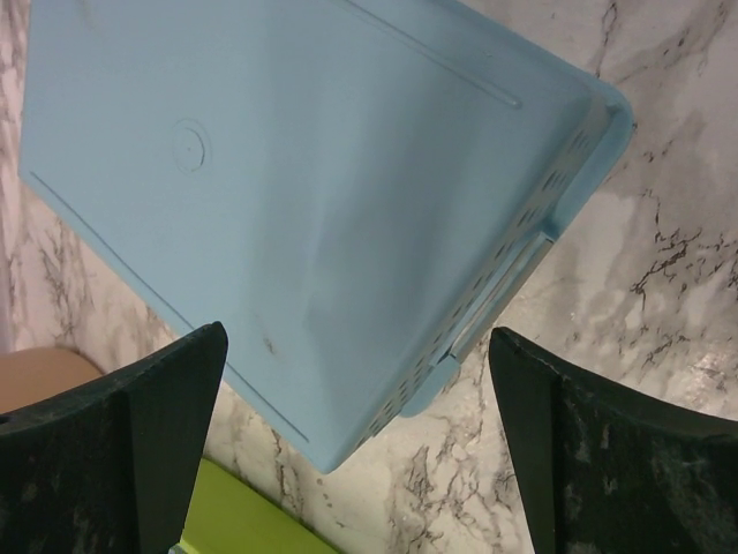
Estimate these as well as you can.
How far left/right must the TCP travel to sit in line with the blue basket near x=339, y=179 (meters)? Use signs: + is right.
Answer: -0.006
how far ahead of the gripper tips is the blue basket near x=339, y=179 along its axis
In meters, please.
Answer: 0.056
